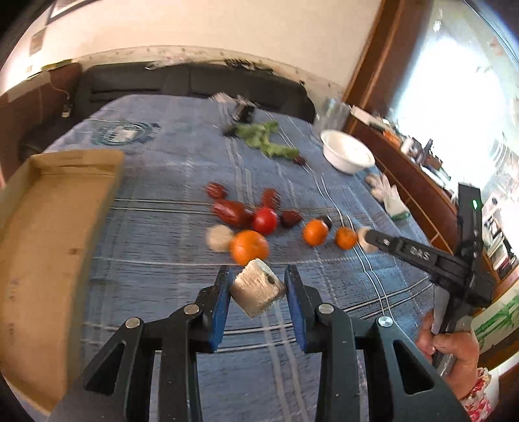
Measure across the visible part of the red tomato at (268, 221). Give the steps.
Physical size: about 2.9 cm
Edges: (254, 215), (277, 226)
Apparent size = sqrt((277 - 254)^2 + (226 - 215)^2) = 25 px
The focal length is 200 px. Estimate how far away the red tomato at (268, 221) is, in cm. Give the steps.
Depth = focal length * physical size / apparent size = 200 * 2.9 / 25 = 23.2 cm
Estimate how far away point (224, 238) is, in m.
0.19
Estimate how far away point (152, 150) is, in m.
0.30
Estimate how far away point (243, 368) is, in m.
0.12
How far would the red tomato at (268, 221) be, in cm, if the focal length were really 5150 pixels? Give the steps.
Depth = focal length * physical size / apparent size = 5150 * 2.9 / 25 = 597.4 cm
